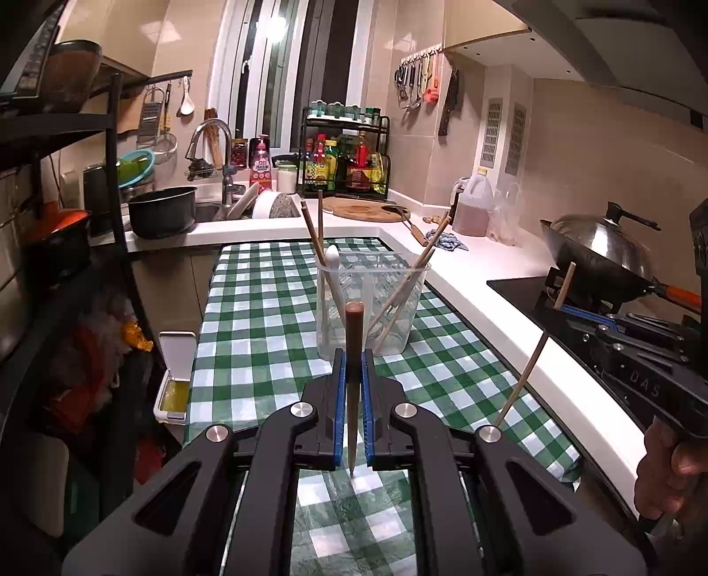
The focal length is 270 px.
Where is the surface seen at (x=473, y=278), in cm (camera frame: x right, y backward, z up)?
(27.2, -58.3, 2.1)

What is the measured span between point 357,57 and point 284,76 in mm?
396

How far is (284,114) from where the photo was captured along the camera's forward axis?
1135mm

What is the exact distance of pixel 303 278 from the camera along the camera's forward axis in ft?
2.001

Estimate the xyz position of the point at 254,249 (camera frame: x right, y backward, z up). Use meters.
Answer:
(-0.286, -0.735, 0.111)

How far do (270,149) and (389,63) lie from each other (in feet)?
2.546

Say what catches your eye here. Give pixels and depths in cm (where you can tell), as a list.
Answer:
- clear container [371,306]
- checkered tabletop [274,310]: 49.2 cm
- dark chopstick [354,328]: 10.3 cm

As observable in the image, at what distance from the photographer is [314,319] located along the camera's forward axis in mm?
481

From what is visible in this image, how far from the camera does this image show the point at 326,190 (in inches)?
46.36

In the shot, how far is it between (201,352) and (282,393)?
0.510 ft

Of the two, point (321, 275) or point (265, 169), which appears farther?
point (265, 169)

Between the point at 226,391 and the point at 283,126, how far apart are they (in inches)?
50.78

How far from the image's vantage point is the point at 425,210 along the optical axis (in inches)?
39.40

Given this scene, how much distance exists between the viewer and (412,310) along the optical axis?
401 millimetres

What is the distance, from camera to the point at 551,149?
2.368 feet

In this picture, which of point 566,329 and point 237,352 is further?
point 237,352

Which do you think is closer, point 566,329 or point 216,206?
point 566,329

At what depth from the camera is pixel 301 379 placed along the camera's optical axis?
1.175ft
